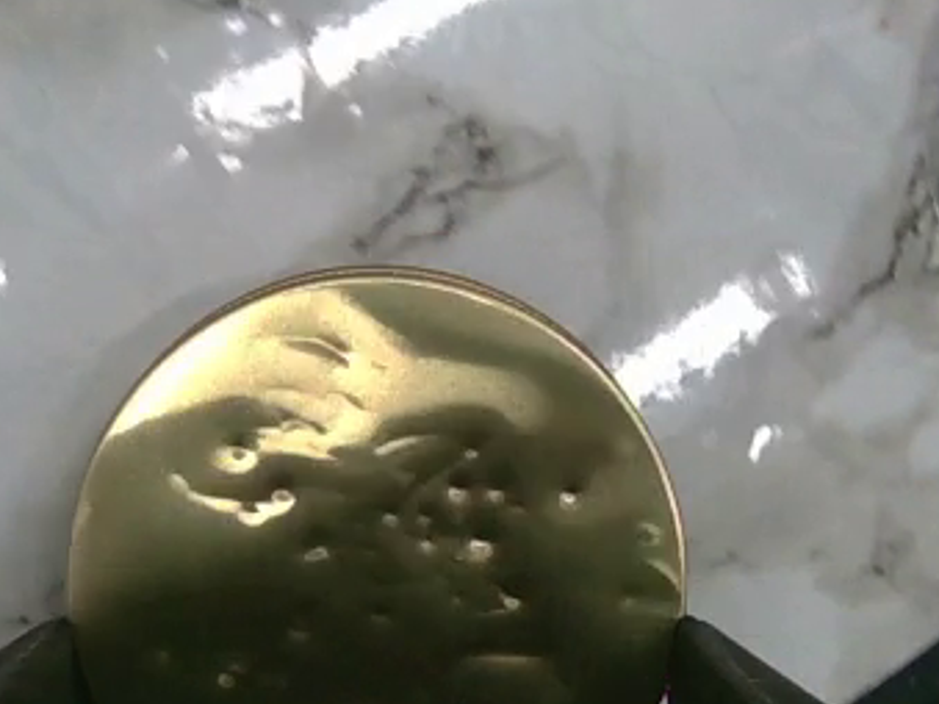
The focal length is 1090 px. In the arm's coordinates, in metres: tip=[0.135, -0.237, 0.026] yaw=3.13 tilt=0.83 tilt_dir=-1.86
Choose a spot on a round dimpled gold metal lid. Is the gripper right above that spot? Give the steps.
Round dimpled gold metal lid: pixel (380, 544)
Spot straight below the gripper: (387, 651)
Gap right in the image ≈ -0.002 m
Gap up in the image ≈ 0.016 m
Image right, in the arm's axes = (cos(yaw), sin(yaw)) = (cos(3.13), sin(3.13)) = (-1.000, 0.012)
Image up, in the arm's axes = (-sin(yaw), cos(yaw)) = (-0.012, -1.000)
Move = gap right × image right + gap up × image up = -0.002 × (-1.000, 0.012) + 0.016 × (-0.012, -1.000) = (0.002, -0.016) m
Goal = tip + move = (0.135, -0.237) + (0.002, -0.016) = (0.137, -0.253) m
Length of the move = √(0.002² + (-0.016)²) = 0.016 m
Lined up (within 0.02 m)? 0.016 < 0.02, so yes
